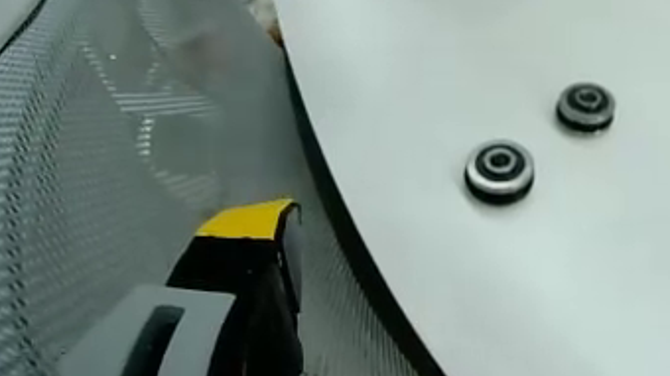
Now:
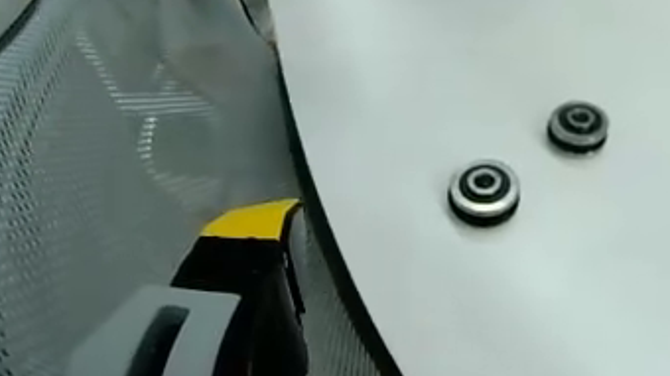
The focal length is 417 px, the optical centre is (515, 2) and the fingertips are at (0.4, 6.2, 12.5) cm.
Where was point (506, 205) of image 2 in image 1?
[520, 183]
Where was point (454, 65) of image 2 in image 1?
[460, 52]
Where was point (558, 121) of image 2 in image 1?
[567, 101]
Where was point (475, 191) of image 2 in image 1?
[491, 170]
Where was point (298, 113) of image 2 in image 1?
[308, 103]
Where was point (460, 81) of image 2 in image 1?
[467, 67]
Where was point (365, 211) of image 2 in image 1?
[382, 194]
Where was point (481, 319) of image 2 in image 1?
[502, 295]
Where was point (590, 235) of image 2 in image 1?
[601, 211]
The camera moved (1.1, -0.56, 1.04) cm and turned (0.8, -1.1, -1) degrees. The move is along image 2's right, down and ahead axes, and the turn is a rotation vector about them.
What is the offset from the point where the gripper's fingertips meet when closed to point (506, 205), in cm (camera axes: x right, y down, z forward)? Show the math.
In image 1: (520, 183)
Lens distortion: too large to triangulate
Estimated depth ≈ 21.7 cm
Right of the camera ≈ -0.5 cm
Down from the camera ≈ 11.5 cm
From the fingertips = (right, down, depth) - fingertips = (-0.5, 11.5, 21.7) - (0.4, 6.2, 12.5) = (-0.9, 5.3, 9.2) cm
Is that point where the fingertips would close? no
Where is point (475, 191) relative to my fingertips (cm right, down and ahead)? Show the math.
In image 1: (491, 170)
Lens distortion: too large to triangulate
Estimated depth ≈ 22.1 cm
Right of the camera ≈ -2.3 cm
Down from the camera ≈ 10.9 cm
From the fingertips = (right, down, depth) - fingertips = (-2.3, 10.9, 22.1) - (0.4, 6.2, 12.5) = (-2.7, 4.7, 9.6) cm
Is that point where the fingertips would close? no
